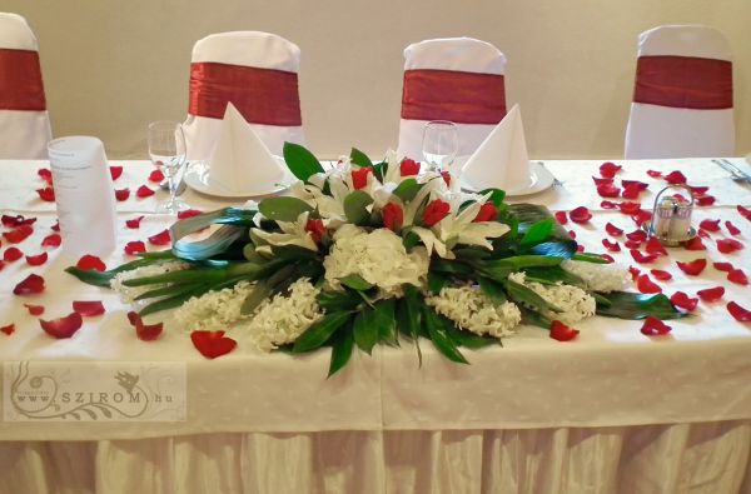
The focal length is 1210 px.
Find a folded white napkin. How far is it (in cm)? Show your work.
Position in the image: (242, 159)
Edge pixels: (227, 104), (255, 193)
Size in pixels = sqrt((255 - 227)^2 + (193 - 104)^2) = 93 px
Physical size ≈ 23.2 cm
Depth = focal length * physical size / size in pixels = 1210 * 23.2 / 93 = 301.8 cm
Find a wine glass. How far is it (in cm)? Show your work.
Position in the image: (168, 159)
Edge pixels: (164, 120), (174, 213)
Size in pixels = sqrt((174 - 164)^2 + (213 - 120)^2) = 94 px
Physical size ≈ 22.0 cm
Depth = focal length * physical size / size in pixels = 1210 * 22.0 / 94 = 283.2 cm
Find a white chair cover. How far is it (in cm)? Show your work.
Position in the image: (685, 115)
Edge pixels: (675, 156), (694, 25)
Size in pixels = sqrt((694 - 675)^2 + (156 - 25)^2) = 132 px
Physical size ≈ 41.9 cm
Depth = focal length * physical size / size in pixels = 1210 * 41.9 / 132 = 384.1 cm
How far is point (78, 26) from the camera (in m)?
4.796
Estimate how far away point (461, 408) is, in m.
2.434
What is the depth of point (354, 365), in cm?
238.8
